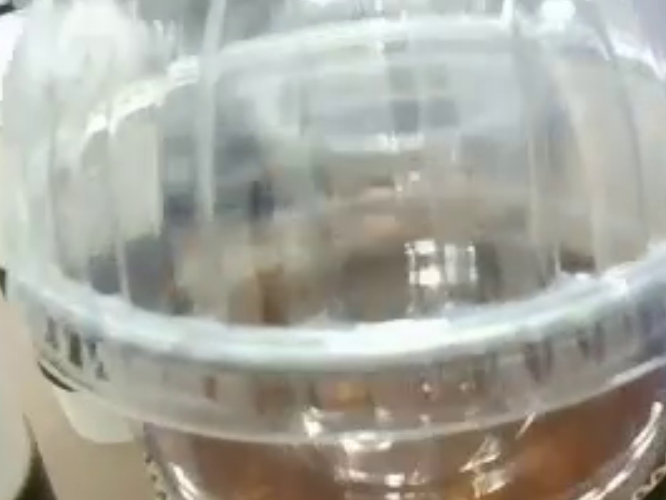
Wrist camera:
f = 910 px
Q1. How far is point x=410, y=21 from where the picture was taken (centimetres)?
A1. 8.0cm

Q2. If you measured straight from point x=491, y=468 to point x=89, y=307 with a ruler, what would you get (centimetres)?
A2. 4.2cm

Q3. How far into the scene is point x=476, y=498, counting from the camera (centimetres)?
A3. 8.9cm

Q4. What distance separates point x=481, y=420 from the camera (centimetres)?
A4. 7.9cm

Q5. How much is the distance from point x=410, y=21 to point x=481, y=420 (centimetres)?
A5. 3.6cm

